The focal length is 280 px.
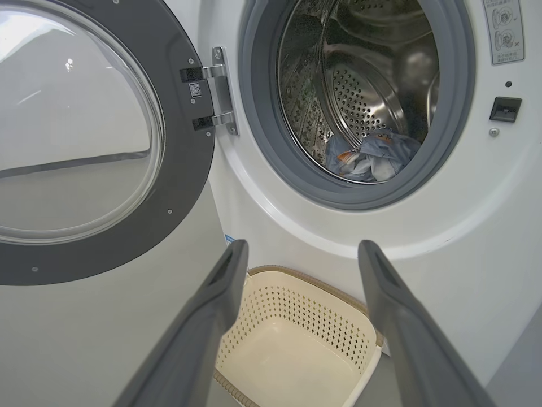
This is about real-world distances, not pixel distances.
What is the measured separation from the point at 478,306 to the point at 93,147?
0.523m

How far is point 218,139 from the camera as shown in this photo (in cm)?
50.6

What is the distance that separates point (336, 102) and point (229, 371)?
0.606 meters

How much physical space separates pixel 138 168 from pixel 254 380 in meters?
0.404

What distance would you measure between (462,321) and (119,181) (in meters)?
0.504

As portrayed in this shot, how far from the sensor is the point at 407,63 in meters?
0.541

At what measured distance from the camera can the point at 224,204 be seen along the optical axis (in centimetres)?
59.5

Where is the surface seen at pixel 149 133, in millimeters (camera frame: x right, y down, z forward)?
(-171, -101, 409)

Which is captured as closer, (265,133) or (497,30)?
(497,30)

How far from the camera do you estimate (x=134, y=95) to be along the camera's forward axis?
38.0 centimetres

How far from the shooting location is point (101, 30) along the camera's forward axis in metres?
0.343

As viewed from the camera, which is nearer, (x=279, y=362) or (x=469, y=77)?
(x=469, y=77)

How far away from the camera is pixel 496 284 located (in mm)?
280

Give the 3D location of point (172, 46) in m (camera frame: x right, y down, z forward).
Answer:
(-0.133, -0.215, 0.384)

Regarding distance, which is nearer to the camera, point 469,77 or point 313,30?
point 469,77

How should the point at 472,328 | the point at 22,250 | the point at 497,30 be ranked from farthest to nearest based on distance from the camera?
1. the point at 22,250
2. the point at 472,328
3. the point at 497,30

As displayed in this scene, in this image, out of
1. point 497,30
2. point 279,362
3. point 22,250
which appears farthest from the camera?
point 279,362

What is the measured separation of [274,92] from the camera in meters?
0.457

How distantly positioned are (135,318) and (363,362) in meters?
0.497

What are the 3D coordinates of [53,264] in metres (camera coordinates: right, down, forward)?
(-0.322, 0.091, 0.431)

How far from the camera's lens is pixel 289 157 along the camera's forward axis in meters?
0.463

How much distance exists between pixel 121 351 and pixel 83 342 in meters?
0.083

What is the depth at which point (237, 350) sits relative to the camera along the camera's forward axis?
1.727 ft
